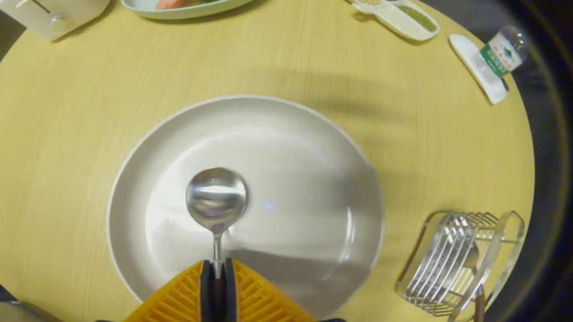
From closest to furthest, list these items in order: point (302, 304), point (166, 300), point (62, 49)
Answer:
point (166, 300)
point (302, 304)
point (62, 49)

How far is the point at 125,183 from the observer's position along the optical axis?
0.144 metres

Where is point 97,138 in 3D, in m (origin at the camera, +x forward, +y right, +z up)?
(0.178, -0.180, 0.030)

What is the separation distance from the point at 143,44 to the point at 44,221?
263 mm

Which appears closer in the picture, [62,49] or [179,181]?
[179,181]

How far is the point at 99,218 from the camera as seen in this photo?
0.161 meters

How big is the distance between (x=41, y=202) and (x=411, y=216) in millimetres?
384

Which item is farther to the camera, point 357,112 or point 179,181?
point 357,112

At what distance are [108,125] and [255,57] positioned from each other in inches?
6.63

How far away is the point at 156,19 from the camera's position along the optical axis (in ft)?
0.730

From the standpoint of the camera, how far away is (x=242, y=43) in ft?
0.732

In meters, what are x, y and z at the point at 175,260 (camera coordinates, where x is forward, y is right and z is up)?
(0.158, -0.083, -0.091)

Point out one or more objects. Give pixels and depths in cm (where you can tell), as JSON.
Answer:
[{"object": "round white plate", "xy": [303, 145], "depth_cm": 18.9}, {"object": "wire cutlery holder", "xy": [460, 264]}, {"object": "bottle", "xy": [504, 50]}, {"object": "shiny metal spoon", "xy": [216, 199], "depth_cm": 16.2}]

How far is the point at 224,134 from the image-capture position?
0.183m

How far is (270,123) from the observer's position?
18.6 centimetres

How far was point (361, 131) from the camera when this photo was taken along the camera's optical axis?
8.41 inches

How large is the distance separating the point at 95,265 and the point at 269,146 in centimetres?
20.9

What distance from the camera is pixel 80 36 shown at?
20.5cm
